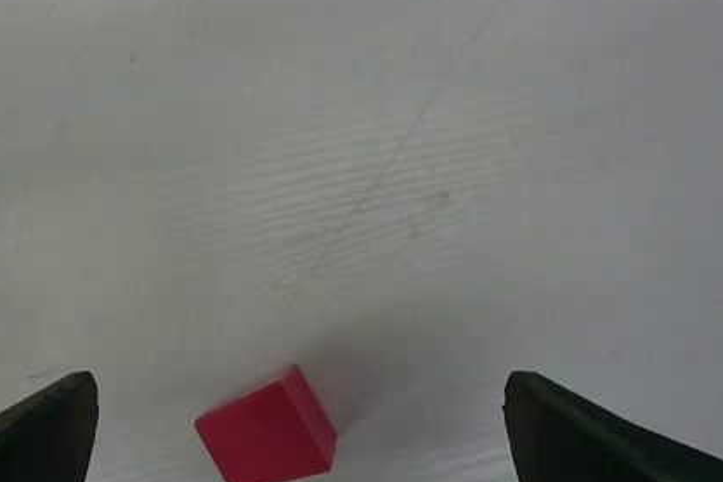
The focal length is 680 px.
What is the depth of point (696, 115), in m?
0.22
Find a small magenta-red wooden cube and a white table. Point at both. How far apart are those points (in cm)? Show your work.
Small magenta-red wooden cube: at (266, 432), depth ≈ 20.5 cm
White table: at (262, 73), depth ≈ 23.0 cm
Gap across the image ≈ 11.6 cm
Depth gap = 23.0 - 20.5 = 2.5 cm
Distance = √(gap across the image² + depth gap²) = √(11.6² + 2.5²) = 11.9 cm
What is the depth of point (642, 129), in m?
0.22
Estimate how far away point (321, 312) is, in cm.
23.0
